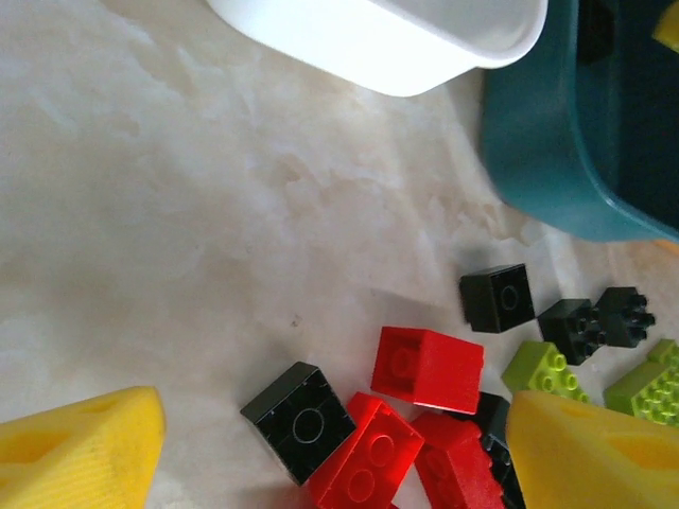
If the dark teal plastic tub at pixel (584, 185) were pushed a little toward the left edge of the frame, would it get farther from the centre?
no
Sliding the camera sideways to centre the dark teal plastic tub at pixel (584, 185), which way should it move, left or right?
right
